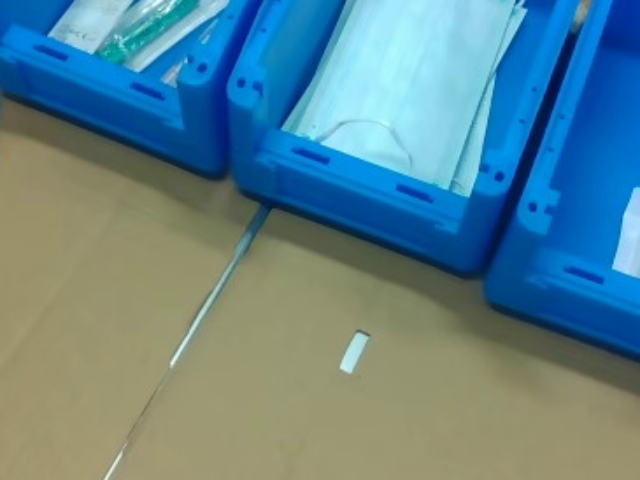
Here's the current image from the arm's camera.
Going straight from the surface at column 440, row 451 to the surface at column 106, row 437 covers 16.8 centimetres.
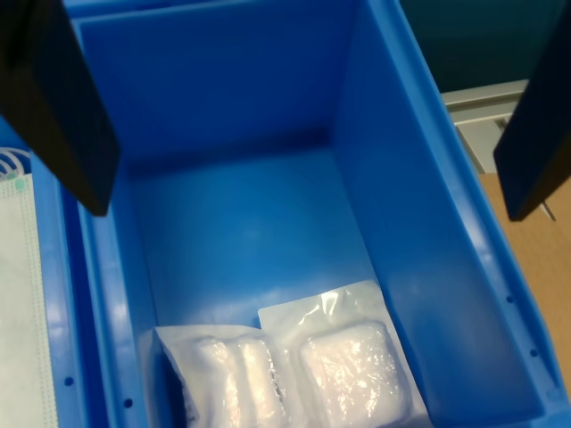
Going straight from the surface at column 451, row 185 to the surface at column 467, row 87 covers 26.6 centimetres.
